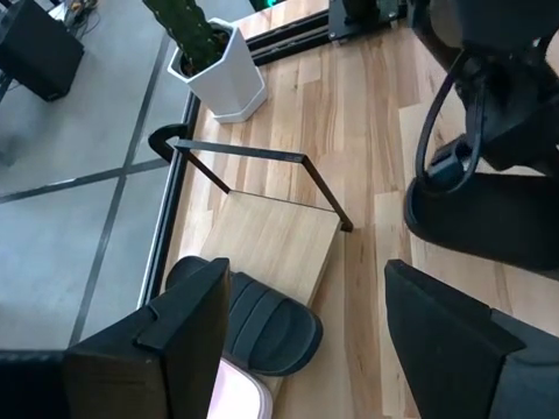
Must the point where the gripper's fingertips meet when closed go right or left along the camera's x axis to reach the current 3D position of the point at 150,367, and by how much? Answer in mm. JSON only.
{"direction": "left", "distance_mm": 29}

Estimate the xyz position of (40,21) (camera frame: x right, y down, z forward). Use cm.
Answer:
(-198.1, -155.6, 309.3)

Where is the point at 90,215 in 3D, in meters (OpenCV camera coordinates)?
(-1.178, 0.040, 2.333)

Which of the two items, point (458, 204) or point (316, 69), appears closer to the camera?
point (458, 204)

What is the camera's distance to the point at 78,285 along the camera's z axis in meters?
2.10

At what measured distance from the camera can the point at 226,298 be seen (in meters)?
0.10

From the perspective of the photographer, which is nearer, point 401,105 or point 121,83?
point 401,105

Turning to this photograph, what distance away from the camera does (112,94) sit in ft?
9.55

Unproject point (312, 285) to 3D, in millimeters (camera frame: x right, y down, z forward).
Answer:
(42, 97, 478)

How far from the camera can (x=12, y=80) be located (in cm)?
329.3

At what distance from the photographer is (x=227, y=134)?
74.7 cm

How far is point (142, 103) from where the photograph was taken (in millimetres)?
2665

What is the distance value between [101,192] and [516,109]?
249.0 centimetres

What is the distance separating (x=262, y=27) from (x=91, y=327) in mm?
1740

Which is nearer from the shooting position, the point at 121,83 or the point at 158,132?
the point at 158,132

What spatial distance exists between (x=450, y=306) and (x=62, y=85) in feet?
12.45

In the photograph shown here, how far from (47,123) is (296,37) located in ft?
10.30

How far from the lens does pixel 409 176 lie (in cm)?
53.7

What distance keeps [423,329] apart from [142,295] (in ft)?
2.04

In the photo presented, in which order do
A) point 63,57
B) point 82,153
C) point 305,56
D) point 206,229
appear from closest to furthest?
1. point 206,229
2. point 305,56
3. point 82,153
4. point 63,57

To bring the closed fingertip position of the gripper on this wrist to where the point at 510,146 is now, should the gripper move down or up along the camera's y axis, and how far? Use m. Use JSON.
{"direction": "up", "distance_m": 0.065}

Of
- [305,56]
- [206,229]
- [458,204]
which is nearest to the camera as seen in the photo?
[458,204]

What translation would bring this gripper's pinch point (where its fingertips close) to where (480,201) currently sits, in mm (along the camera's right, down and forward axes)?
(158, -26, 204)

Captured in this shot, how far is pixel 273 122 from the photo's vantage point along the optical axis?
706 mm

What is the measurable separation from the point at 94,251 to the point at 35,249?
583mm

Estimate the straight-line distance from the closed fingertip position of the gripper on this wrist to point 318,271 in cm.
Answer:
38.1

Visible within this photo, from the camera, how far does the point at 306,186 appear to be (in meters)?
0.61
